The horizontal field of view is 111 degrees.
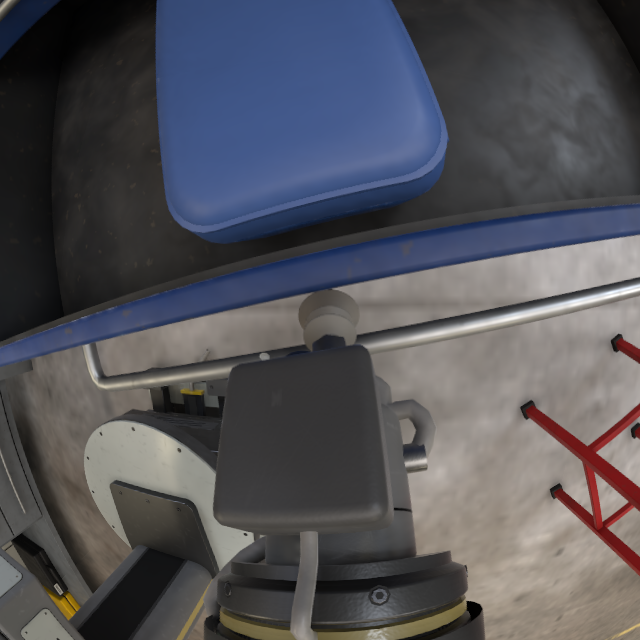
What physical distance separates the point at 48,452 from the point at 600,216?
5.187 feet

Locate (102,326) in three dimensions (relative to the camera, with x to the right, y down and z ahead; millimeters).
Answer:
(-95, 3, 124)

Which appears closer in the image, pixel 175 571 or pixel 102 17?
pixel 102 17

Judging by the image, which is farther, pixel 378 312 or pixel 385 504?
pixel 378 312

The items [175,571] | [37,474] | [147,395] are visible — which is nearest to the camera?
[175,571]

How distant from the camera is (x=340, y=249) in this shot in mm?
105

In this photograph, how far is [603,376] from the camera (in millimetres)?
603

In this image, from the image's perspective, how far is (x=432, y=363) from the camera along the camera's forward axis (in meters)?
0.67

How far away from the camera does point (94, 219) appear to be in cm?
22.6

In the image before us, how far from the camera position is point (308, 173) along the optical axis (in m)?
0.12

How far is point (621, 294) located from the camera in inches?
5.02

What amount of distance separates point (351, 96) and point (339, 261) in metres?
0.08

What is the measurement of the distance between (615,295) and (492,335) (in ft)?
1.83

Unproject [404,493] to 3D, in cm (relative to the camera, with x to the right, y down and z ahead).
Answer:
(2.1, 4.4, 7.4)

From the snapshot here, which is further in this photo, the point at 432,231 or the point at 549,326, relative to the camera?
the point at 549,326

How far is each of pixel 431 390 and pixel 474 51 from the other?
63.4cm

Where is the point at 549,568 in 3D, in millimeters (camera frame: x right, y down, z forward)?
(755, 818, 683)

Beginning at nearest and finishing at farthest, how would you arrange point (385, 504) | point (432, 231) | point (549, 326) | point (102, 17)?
point (385, 504), point (432, 231), point (102, 17), point (549, 326)

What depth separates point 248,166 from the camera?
0.416 feet

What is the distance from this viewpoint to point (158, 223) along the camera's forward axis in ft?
0.71

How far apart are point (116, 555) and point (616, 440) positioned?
184.5cm

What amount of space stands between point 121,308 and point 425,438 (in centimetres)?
12.4

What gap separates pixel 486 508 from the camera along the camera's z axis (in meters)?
0.69
